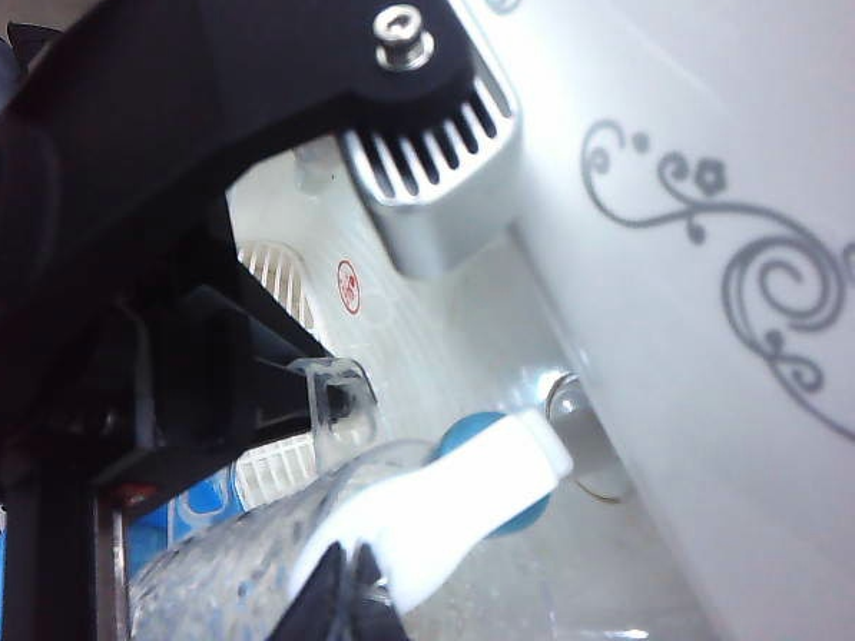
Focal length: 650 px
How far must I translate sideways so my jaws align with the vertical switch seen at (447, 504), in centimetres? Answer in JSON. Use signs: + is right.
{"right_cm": 1.6}
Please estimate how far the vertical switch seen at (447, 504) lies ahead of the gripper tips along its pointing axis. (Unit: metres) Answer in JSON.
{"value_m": 0.011}
